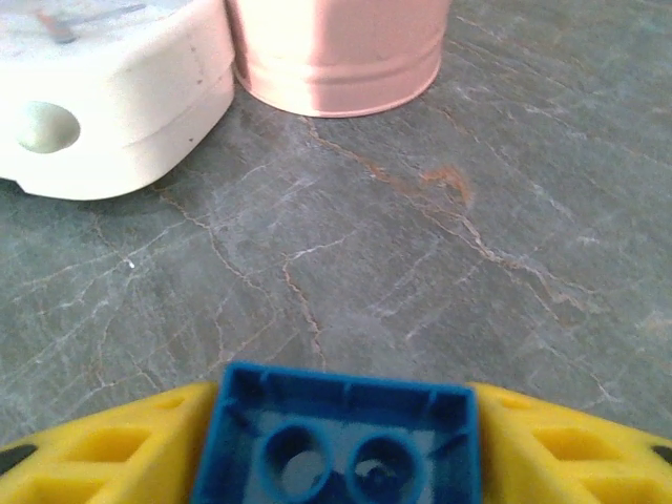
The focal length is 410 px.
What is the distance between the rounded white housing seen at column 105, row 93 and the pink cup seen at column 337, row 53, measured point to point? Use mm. 74 mm
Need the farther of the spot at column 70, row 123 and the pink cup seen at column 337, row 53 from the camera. the pink cup seen at column 337, row 53
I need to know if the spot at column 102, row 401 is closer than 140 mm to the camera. yep
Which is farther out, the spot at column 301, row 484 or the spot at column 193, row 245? the spot at column 193, row 245
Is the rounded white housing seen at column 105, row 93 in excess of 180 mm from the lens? nope
